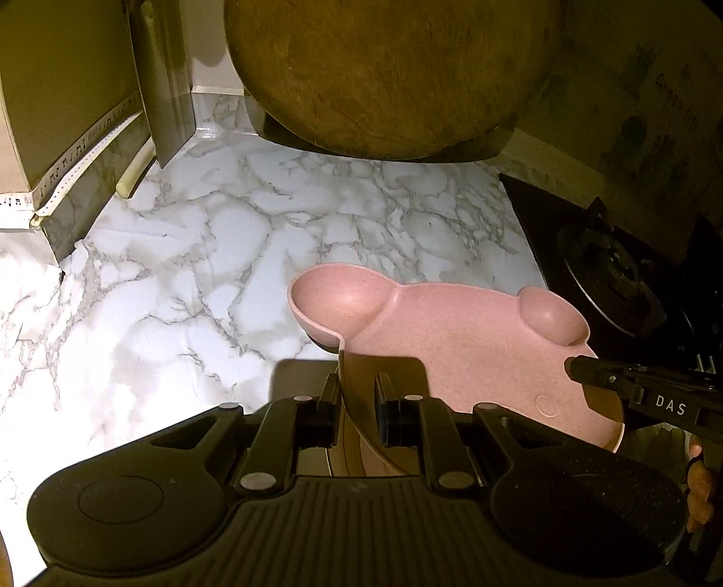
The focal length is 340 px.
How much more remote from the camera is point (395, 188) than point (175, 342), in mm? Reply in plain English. Close to 164 millimeters.
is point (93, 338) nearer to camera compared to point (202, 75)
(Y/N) Y
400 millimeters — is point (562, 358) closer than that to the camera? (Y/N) Y
